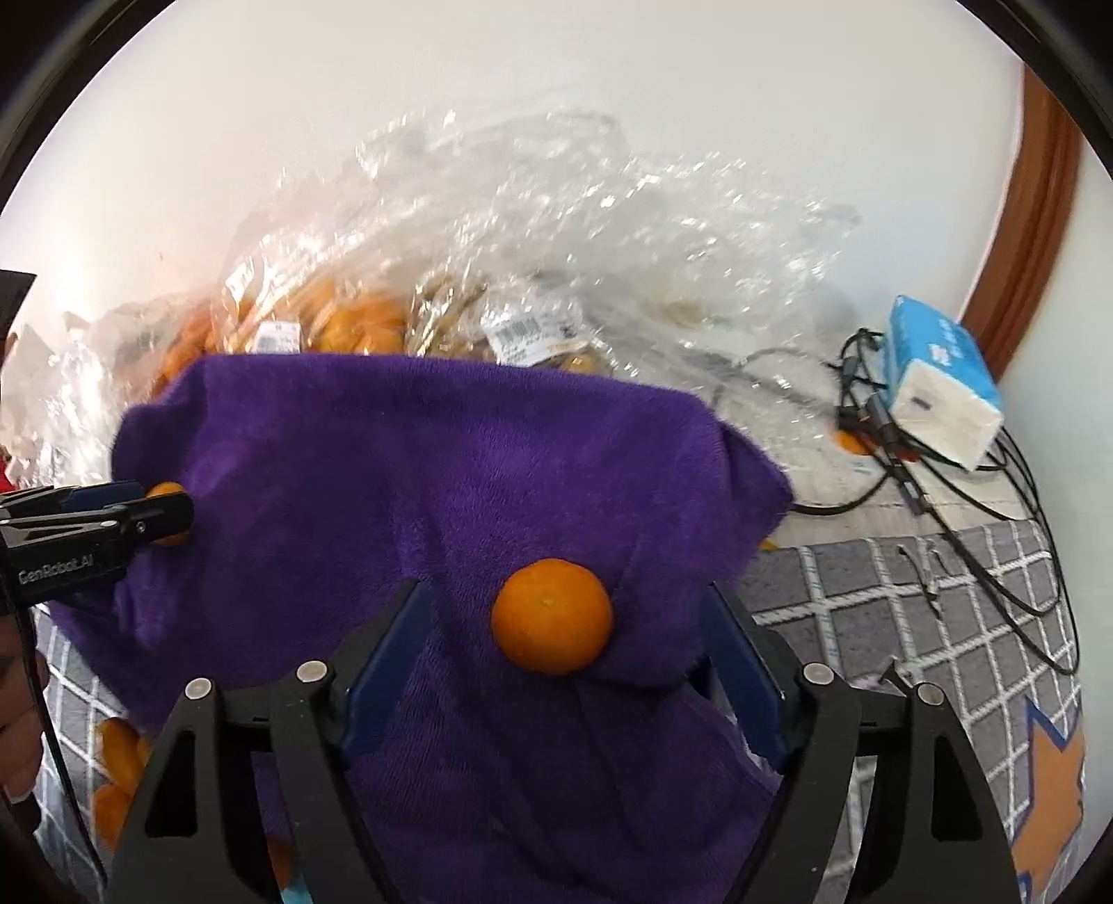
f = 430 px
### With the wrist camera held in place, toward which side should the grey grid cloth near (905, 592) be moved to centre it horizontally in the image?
left

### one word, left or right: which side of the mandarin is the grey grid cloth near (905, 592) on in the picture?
right

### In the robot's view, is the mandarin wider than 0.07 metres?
No.

